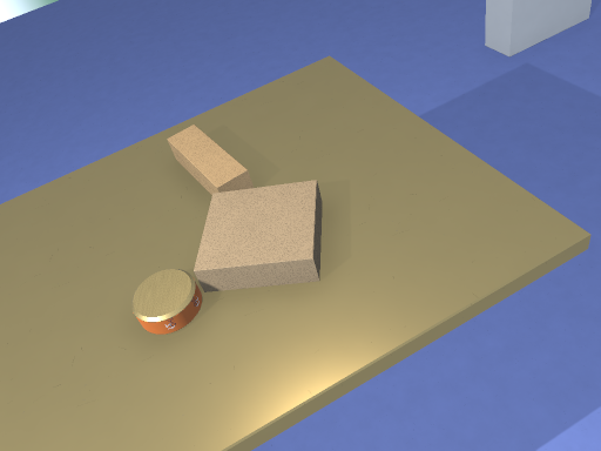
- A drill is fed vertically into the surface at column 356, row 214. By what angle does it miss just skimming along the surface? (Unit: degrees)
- 90 deg.
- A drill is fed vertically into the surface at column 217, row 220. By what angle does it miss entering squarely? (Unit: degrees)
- 0 deg.
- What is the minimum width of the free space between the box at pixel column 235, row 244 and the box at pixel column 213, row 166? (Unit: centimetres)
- 1 cm.
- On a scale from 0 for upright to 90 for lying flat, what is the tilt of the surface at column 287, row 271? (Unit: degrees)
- 0 deg.
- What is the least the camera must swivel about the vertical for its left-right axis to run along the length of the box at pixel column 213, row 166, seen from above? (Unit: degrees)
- 55 deg.
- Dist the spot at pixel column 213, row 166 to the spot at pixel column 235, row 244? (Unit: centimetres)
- 18 cm.
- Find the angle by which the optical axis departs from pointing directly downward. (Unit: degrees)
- 47 deg.
